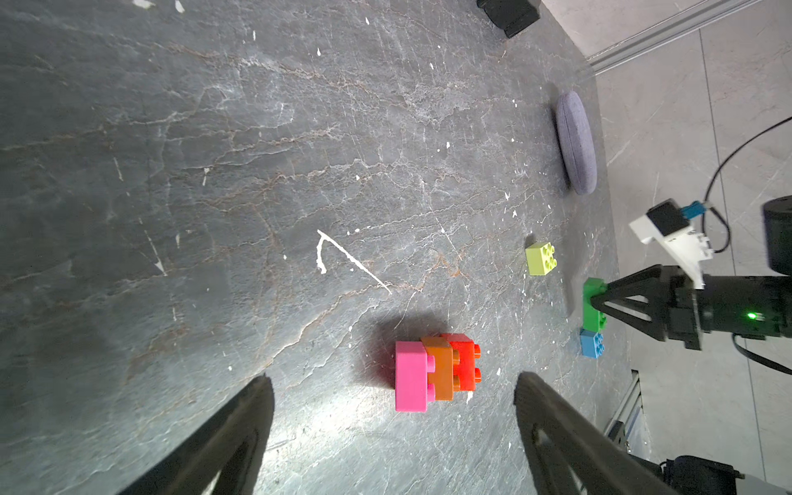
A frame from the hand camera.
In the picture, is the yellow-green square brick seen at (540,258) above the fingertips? Yes.
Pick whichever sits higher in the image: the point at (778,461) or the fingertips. The fingertips are higher in the image.
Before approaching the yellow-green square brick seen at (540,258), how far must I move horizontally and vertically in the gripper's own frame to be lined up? In the gripper's frame, pointing the fingers straight at the yellow-green square brick seen at (540,258) calls for a shift of 17.6 cm right and 8.5 cm down.
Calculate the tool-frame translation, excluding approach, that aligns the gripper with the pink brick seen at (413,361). Aligning the claw with the pink brick seen at (413,361) in the gripper's own frame takes 1.1 cm right and 5.3 cm down.
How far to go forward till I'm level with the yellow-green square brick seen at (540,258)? Around 22.5 cm to go.
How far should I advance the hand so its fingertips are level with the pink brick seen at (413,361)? 5.7 cm ahead.
